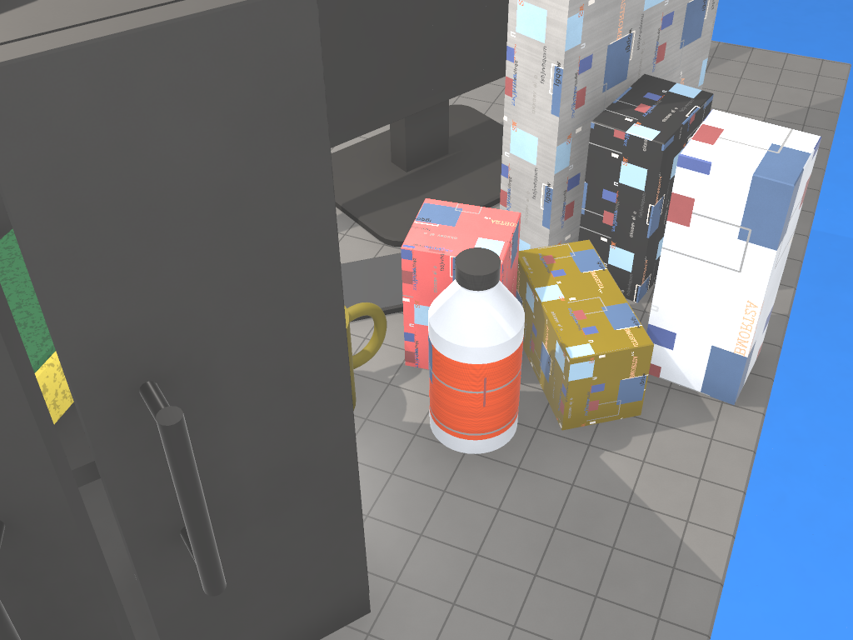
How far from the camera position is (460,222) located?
2.441 ft

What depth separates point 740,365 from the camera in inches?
29.00

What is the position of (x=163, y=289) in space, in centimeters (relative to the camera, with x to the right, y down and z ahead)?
(-10.6, -1.2, 40.0)

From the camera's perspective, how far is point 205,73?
0.356m

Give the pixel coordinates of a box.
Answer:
(725, 250)

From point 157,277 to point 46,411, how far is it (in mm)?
71

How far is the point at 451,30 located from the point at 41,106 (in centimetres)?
64.0

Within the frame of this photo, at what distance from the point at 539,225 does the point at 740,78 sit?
44.4 cm

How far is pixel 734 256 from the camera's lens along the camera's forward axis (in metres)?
0.684

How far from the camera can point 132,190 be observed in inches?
14.46

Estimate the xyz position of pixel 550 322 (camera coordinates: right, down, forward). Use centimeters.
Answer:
(9.1, 0.2, 72.8)

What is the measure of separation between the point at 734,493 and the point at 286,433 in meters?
0.361

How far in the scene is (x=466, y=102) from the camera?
3.679ft

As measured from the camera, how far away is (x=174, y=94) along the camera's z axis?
13.96 inches

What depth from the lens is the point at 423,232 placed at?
2.412 feet

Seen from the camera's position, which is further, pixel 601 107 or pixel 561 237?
pixel 561 237

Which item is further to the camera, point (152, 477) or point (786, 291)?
point (786, 291)

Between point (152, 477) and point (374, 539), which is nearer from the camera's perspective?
point (152, 477)
